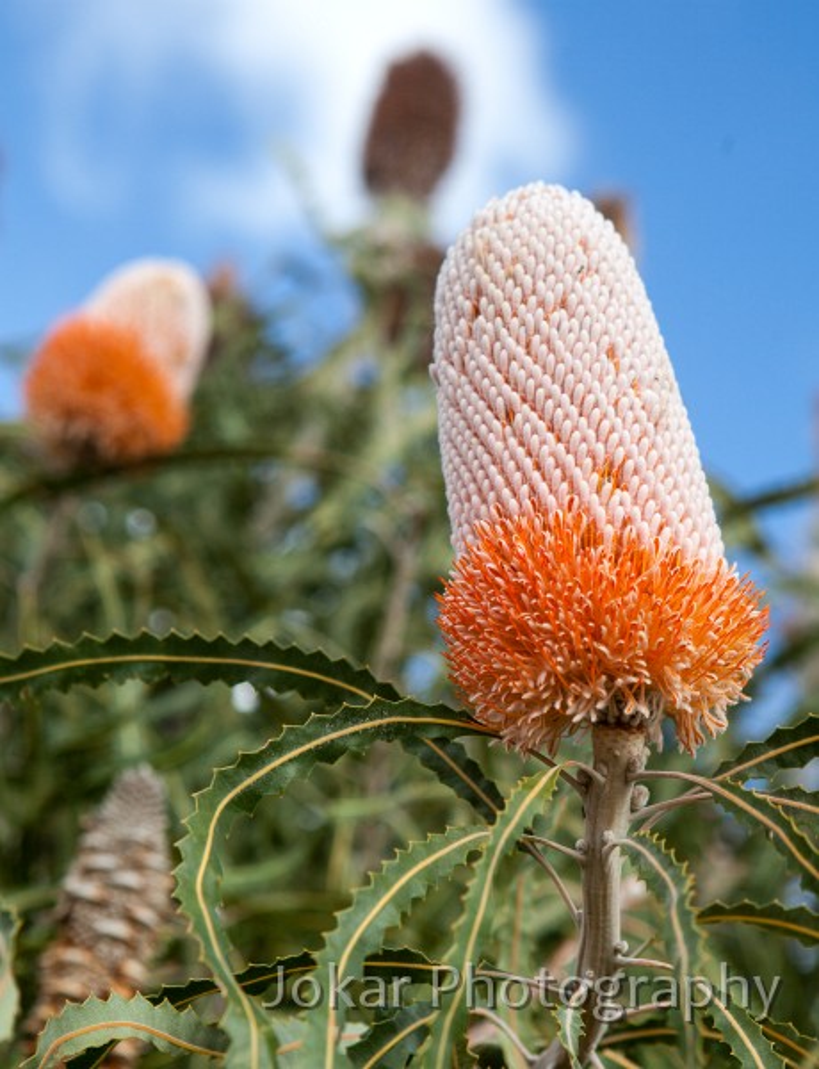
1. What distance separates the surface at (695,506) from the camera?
0.484 m
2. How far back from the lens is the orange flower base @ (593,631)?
0.464 m
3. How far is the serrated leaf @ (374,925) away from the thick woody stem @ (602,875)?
0.067 m
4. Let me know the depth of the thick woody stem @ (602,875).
0.478 m
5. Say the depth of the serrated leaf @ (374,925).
0.442 m
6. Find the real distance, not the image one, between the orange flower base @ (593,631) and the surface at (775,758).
0.061 m
